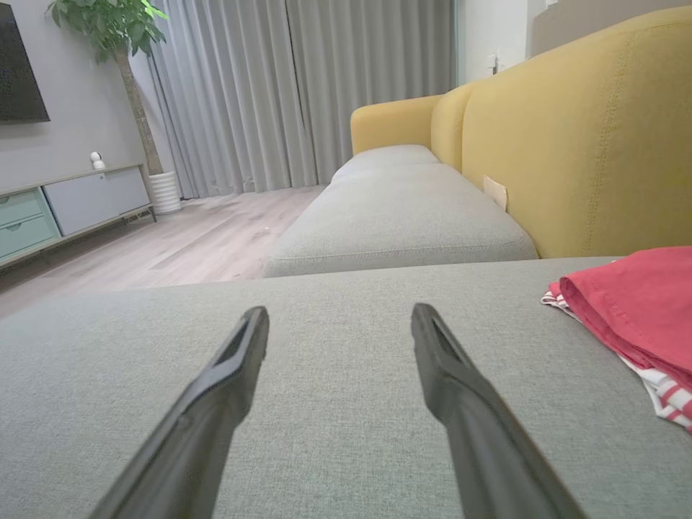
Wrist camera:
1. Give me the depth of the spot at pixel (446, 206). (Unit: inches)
33.1 in
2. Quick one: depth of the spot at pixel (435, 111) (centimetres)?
252.9 cm
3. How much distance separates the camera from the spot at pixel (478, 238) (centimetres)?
67.8 cm
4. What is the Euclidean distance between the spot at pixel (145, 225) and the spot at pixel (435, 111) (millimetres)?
2459 mm
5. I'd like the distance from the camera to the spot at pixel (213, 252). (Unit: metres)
1.990 m
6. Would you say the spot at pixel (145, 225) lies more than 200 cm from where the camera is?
yep
